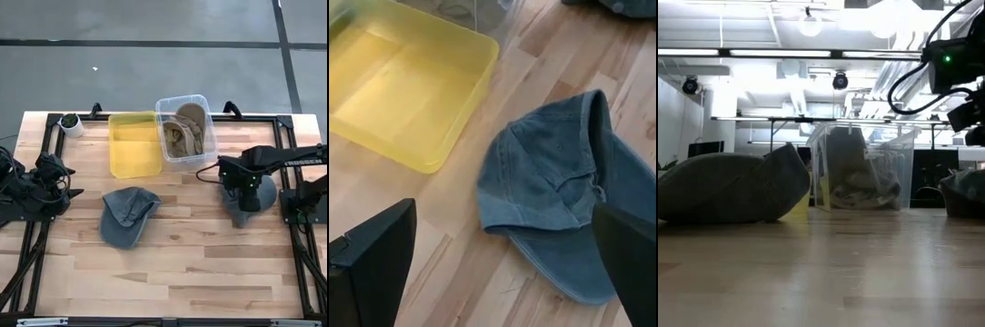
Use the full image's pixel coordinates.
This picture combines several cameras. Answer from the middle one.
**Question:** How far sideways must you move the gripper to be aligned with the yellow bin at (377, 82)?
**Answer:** left by 6.5 in

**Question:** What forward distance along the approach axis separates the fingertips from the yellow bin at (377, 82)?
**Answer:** 12.9 in

